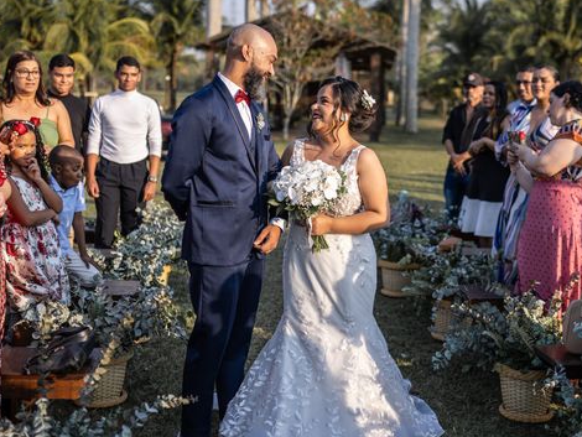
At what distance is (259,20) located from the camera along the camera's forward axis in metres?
30.7

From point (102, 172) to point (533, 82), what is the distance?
14.9ft

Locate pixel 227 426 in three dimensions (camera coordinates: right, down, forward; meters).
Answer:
(-0.39, 1.29, 4.44)

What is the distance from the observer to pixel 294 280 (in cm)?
439

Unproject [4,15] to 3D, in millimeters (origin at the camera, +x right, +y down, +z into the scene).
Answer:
(-15231, -10802, 37928)

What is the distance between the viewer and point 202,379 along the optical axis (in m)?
4.19

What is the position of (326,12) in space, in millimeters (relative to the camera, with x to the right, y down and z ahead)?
(1596, -9288, 31804)

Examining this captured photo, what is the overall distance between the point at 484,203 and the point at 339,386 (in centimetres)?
442

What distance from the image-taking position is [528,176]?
19.0 feet

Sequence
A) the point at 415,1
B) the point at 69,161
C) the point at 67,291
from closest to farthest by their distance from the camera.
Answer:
the point at 67,291
the point at 69,161
the point at 415,1

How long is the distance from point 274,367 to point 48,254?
1599mm

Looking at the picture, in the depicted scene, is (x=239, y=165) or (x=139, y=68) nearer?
(x=239, y=165)

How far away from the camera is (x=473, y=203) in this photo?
27.3ft

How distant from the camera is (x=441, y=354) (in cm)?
510

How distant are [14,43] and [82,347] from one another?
35949mm

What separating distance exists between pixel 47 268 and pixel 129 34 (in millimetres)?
39874

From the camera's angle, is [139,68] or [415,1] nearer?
[139,68]

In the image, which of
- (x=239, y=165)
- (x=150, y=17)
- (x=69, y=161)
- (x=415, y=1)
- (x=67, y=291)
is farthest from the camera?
(x=150, y=17)

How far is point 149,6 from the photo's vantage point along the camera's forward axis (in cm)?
4802

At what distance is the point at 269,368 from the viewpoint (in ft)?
14.7

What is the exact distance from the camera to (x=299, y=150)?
442 cm

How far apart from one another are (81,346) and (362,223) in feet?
5.62

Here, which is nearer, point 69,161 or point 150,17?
point 69,161
